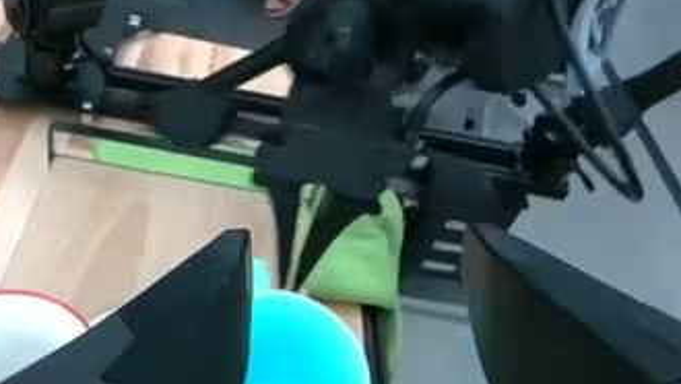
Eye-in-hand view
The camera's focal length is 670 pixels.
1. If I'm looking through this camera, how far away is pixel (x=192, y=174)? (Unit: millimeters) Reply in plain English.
Pixel (x=192, y=174) appears at a camera distance of 506 mm.
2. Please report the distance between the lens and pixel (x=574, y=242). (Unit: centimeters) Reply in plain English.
The depth of pixel (x=574, y=242) is 215.0 cm.
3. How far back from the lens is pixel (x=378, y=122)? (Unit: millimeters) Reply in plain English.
Pixel (x=378, y=122) has a depth from the camera of 331 mm.
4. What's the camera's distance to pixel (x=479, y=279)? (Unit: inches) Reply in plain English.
The range from the camera to pixel (x=479, y=279) is 4.0 in.
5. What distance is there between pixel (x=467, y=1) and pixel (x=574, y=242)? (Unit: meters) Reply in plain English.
The estimated distance from pixel (x=574, y=242) to pixel (x=467, y=1) is 1.987 m.
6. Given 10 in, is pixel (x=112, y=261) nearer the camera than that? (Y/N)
N.
